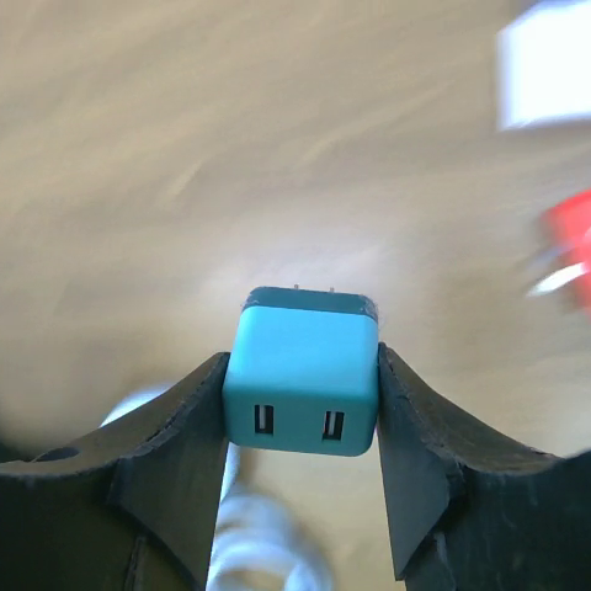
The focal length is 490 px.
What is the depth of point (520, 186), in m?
0.290
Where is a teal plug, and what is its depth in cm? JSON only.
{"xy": [301, 387], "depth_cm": 12.0}
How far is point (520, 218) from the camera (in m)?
0.291
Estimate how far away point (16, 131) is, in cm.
41.7
